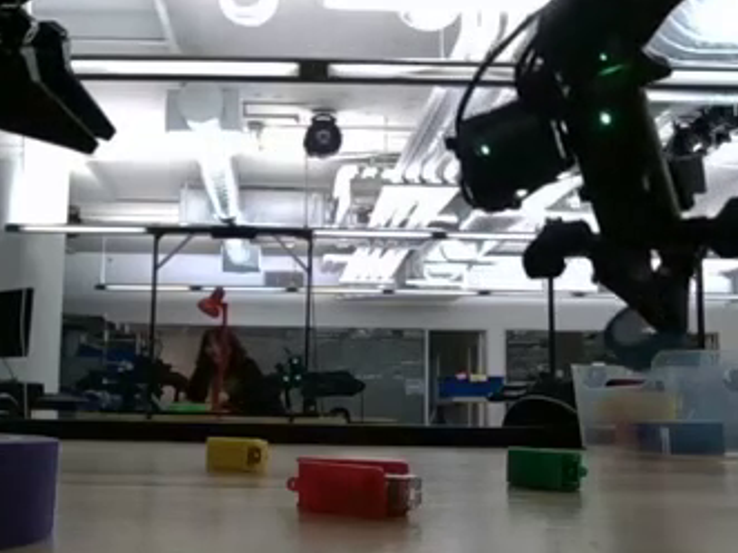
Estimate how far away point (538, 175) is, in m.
0.537
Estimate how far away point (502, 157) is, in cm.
53.8
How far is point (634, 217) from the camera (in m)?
0.529
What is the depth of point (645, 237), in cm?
53.0
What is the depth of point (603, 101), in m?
0.498
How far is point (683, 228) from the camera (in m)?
0.532
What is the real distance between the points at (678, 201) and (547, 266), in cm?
10.4
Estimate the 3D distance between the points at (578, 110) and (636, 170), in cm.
5.9
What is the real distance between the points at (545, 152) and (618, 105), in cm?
5.5
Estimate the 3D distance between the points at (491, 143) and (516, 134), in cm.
1.8
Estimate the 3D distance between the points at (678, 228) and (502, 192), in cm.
12.8
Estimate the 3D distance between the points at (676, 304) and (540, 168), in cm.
15.3
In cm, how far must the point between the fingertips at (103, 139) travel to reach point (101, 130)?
2.7
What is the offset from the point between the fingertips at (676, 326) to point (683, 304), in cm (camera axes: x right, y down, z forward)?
-0.8, -1.7, -2.4
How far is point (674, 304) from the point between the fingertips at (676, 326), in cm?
4.0
